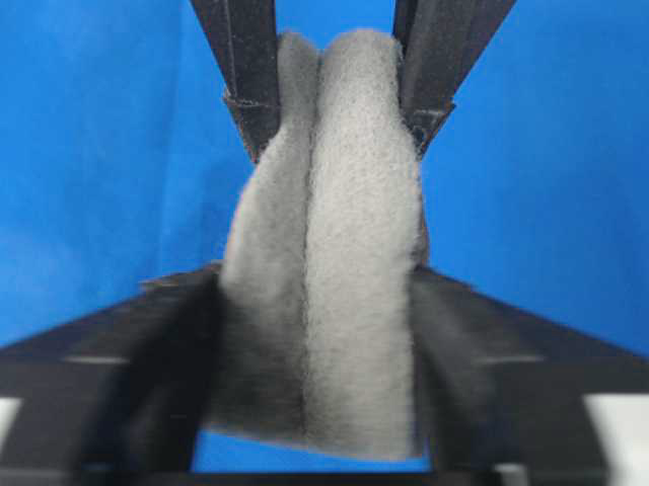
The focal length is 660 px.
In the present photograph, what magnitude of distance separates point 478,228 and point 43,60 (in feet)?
0.85

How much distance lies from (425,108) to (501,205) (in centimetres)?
19.5

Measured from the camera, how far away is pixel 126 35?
1.250 ft

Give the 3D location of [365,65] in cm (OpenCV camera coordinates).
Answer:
(1.1, -4.5, 15.7)

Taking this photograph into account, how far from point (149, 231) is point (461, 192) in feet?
0.52

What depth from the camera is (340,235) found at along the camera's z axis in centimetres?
14.7

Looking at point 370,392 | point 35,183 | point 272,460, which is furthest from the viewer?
point 35,183

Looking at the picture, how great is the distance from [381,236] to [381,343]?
24mm

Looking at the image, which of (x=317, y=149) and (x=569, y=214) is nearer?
(x=317, y=149)

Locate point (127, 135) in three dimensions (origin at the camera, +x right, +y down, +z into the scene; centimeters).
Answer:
(-10.3, -6.3, 35.2)

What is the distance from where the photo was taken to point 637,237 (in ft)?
1.07

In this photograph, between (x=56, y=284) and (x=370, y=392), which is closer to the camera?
(x=370, y=392)

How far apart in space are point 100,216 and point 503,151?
21.0cm

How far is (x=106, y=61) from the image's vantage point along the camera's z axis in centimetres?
37.3

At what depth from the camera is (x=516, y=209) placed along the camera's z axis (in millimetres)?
332

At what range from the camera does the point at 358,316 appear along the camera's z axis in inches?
5.74

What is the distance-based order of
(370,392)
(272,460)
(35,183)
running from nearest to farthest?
1. (370,392)
2. (272,460)
3. (35,183)

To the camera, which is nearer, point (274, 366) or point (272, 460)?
point (274, 366)

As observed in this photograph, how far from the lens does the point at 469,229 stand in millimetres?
327

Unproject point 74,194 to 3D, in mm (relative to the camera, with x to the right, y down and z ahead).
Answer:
(-126, -29, 337)

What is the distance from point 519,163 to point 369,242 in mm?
223

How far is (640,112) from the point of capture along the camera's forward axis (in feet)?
1.17

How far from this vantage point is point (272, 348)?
0.15 m
